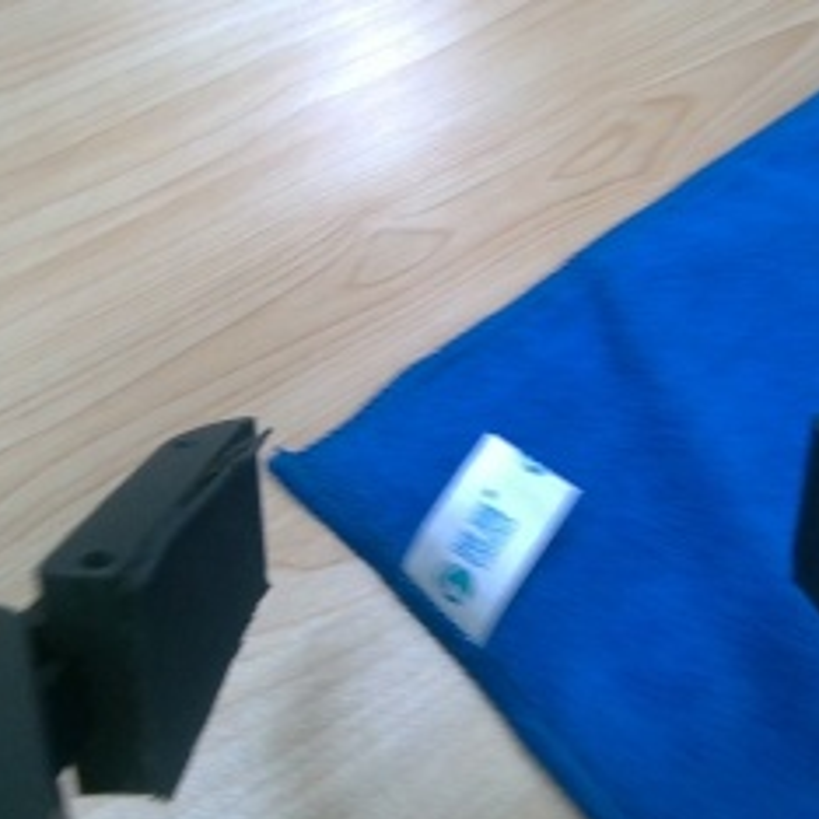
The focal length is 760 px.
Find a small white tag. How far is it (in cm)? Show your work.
Location: (505, 498)
Opposite edges: (438, 605), (530, 464)
Size in the image = sqrt((530 - 438)^2 + (605 - 464)^2) = 168 px
Real size: about 3.5 cm
Depth = focal length * real size / size in the image = 760 * 3.5 / 168 = 15.8 cm
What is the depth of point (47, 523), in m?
0.155
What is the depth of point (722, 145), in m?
0.228
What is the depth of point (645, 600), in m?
0.153
